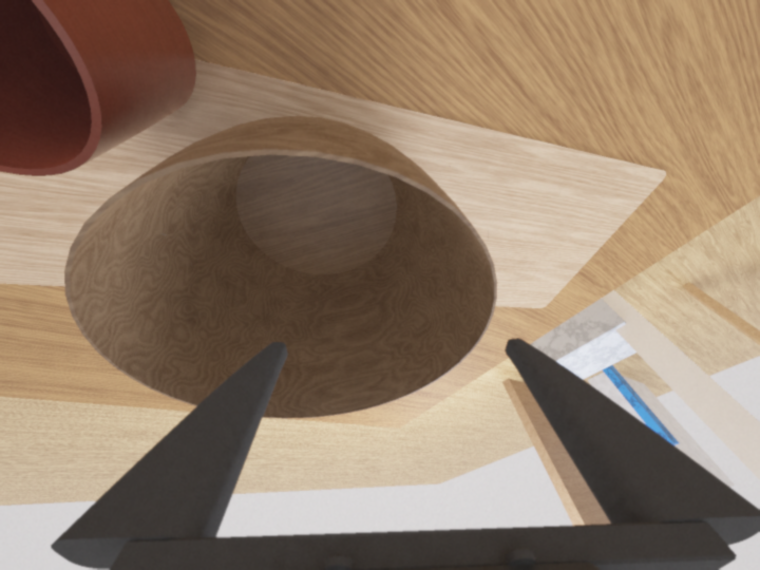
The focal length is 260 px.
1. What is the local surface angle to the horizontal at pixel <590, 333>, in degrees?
Roughly 90 deg.
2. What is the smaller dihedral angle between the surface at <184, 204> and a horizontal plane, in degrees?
Roughly 77 deg.
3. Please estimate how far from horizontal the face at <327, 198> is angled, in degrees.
Roughly 0 deg.
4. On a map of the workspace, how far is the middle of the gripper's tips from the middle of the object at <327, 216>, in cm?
Roughly 4.8 cm.
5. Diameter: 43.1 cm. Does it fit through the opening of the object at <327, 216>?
Nope.
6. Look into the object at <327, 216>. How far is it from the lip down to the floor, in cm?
Roughly 14.3 cm.
